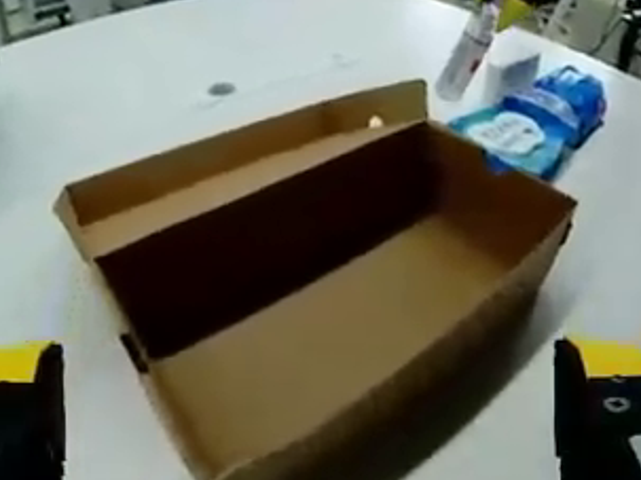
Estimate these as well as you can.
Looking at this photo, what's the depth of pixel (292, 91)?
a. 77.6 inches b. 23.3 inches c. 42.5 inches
b.

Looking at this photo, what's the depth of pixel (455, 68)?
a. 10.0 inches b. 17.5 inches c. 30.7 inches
b.

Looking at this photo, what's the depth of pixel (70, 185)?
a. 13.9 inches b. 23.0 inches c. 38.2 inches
a.

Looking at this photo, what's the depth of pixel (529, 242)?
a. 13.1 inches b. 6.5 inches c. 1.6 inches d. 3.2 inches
a.

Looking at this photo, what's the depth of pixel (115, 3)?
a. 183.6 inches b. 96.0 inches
b.

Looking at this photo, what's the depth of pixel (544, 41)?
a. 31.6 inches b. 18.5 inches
a.

